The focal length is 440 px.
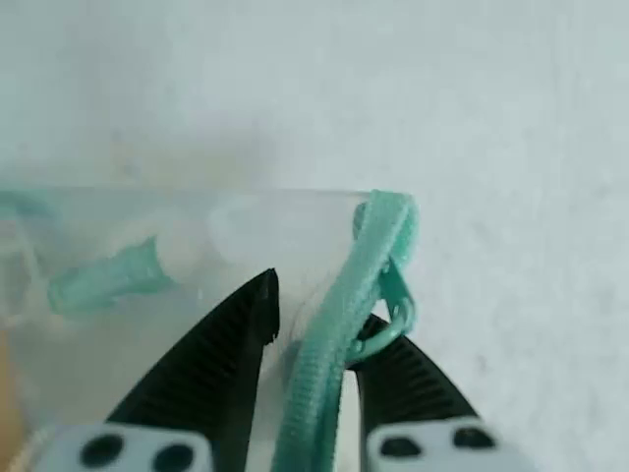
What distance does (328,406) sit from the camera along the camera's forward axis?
105 millimetres

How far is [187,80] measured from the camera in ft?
0.607

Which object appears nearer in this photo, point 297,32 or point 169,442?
point 169,442

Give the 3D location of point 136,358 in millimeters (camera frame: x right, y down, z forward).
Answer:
(-77, 50, 181)

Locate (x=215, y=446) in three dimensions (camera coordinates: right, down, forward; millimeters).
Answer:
(-19, 37, 78)

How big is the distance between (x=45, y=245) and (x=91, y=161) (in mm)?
39

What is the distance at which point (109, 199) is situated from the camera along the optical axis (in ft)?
0.617

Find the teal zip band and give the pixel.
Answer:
[344, 296]

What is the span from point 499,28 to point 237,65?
0.108 metres

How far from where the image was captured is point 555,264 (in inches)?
7.21

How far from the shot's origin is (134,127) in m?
0.186

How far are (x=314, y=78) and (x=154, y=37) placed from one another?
6.9 cm

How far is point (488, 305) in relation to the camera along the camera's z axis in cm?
18.5

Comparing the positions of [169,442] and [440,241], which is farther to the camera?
[440,241]

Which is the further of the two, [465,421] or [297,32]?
[297,32]

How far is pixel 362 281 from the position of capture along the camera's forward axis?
0.110 metres

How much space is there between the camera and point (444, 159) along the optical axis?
0.183 meters

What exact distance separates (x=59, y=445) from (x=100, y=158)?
5.68 inches
